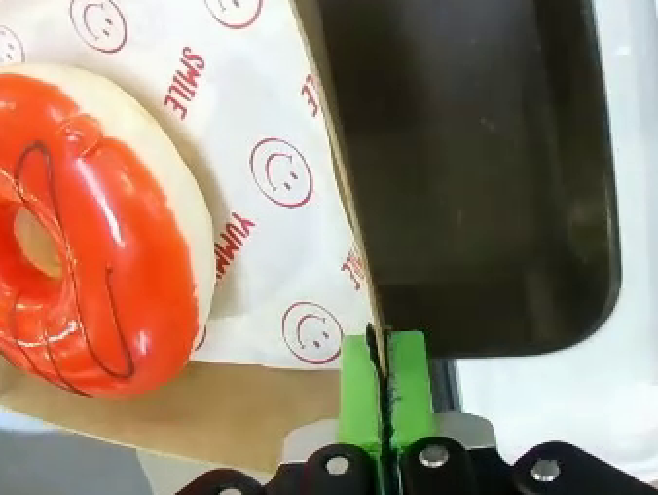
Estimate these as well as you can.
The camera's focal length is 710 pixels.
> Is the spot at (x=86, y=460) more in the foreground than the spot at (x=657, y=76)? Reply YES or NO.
NO.
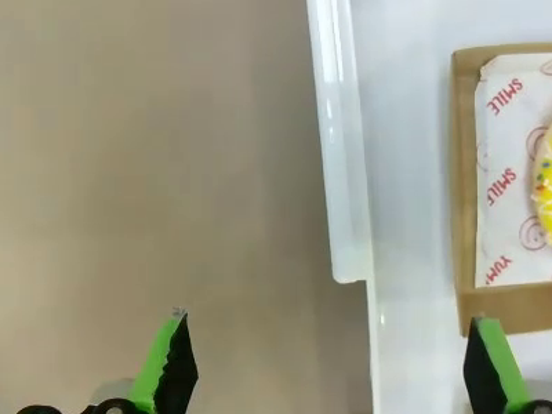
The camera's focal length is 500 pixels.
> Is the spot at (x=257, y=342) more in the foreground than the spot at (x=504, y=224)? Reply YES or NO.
NO.
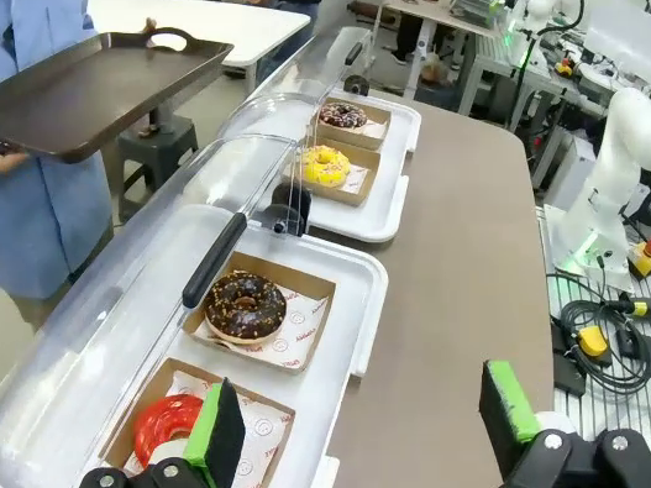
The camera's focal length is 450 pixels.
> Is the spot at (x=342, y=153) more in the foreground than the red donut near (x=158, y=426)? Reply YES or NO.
NO.
